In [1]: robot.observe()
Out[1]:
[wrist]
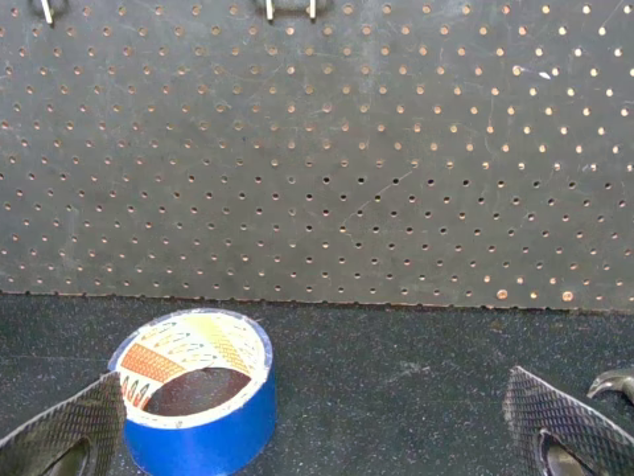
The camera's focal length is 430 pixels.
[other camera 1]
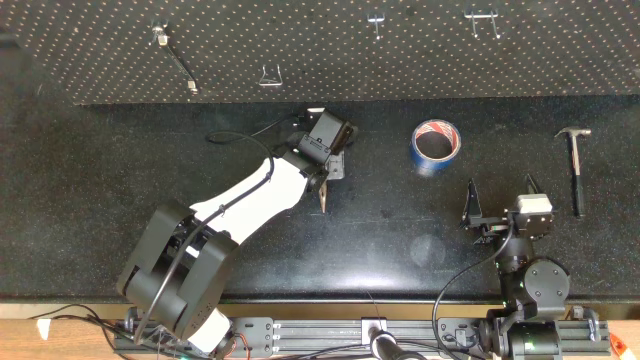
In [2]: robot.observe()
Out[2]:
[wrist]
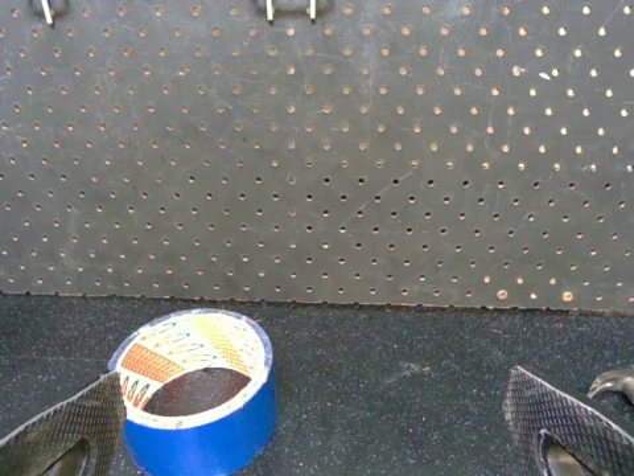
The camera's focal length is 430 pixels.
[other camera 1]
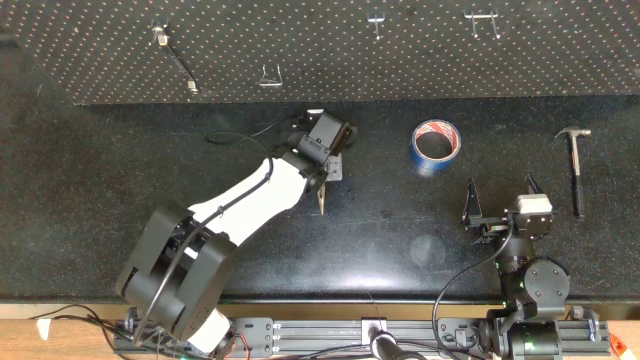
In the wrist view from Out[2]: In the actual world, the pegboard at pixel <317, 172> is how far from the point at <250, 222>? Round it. About 7 centimetres apart.
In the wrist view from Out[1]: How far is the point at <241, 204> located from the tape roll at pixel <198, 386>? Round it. approx 13 centimetres
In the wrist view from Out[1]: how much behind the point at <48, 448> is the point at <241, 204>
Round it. About 26 centimetres.
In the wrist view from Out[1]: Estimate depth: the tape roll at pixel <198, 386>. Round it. About 29 centimetres.
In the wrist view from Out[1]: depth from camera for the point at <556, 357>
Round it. I'd say 30 centimetres.
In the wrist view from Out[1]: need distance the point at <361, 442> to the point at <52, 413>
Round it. Roughly 21 centimetres in a straight line.
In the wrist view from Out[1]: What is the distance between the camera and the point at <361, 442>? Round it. Estimated at 25 centimetres.
